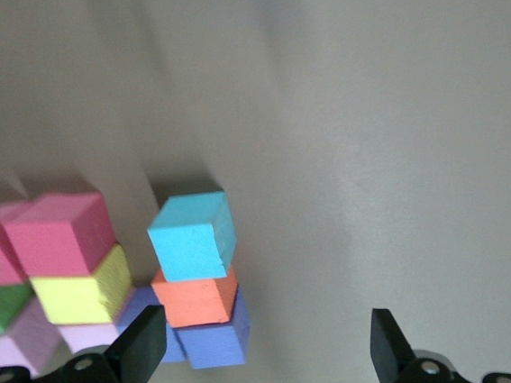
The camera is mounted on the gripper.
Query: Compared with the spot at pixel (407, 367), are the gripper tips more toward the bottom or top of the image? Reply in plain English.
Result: The gripper tips are nearer the top of the image than the spot at pixel (407, 367).
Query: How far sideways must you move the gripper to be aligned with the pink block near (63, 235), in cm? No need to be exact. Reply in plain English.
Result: Laterally, the pink block near (63, 235) lies away from the gripper tips by 19cm to the left.
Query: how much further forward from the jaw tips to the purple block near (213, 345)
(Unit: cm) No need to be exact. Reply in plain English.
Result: The approach-axis offset between the TCP and the purple block near (213, 345) is 19cm.
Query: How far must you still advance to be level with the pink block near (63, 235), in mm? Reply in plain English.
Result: Counting only the direction the gripper points, the pink block near (63, 235) is ahead of the jaw tips by 147mm.
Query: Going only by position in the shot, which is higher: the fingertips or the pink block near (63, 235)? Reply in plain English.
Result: The pink block near (63, 235) is higher in the shot.
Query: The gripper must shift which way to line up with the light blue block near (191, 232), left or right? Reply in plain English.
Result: The light blue block near (191, 232) lies to the gripper's left.
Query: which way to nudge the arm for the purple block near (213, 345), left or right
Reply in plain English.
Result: To center on the purple block near (213, 345), the arm must translate left.
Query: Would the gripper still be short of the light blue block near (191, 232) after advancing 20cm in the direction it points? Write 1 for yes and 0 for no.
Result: 0
